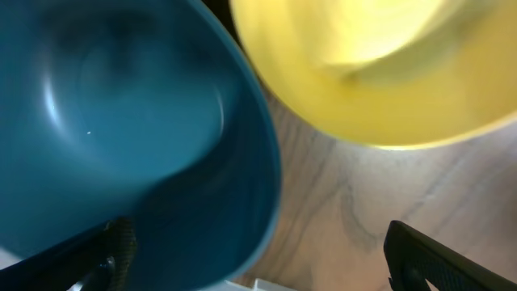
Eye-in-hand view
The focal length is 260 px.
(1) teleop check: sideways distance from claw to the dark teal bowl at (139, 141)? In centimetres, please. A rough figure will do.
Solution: left: 8
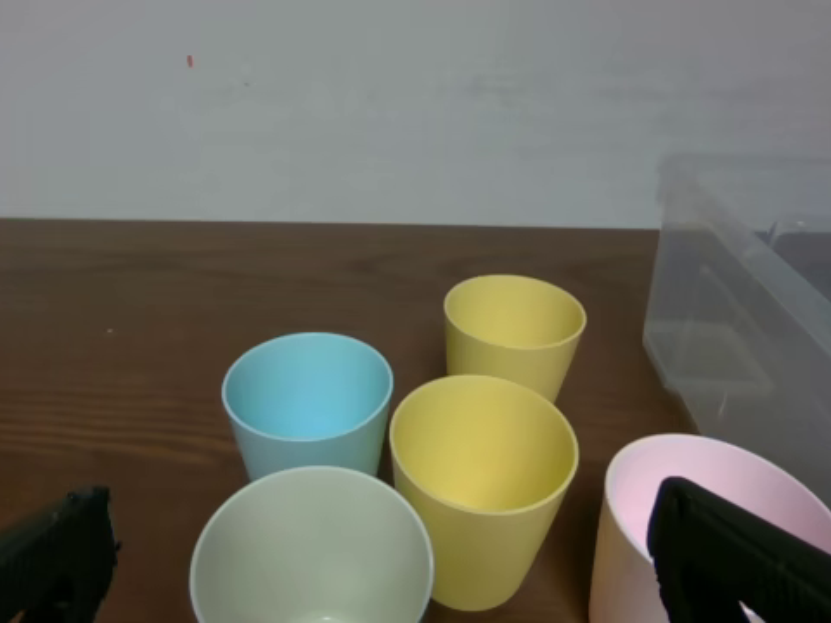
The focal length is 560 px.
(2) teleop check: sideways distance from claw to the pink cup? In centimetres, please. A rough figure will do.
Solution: right: 13
